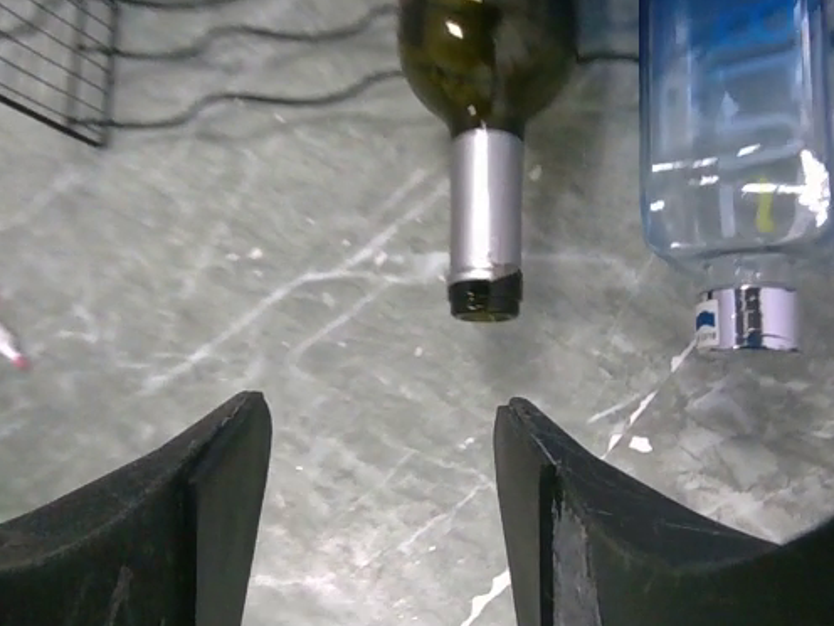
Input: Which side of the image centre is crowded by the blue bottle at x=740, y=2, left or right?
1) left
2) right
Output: 2
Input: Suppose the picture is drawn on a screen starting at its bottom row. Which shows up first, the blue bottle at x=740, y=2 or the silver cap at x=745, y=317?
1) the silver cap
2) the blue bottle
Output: 1
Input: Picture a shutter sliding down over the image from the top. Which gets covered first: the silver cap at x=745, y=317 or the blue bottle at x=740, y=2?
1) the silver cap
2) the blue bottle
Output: 2
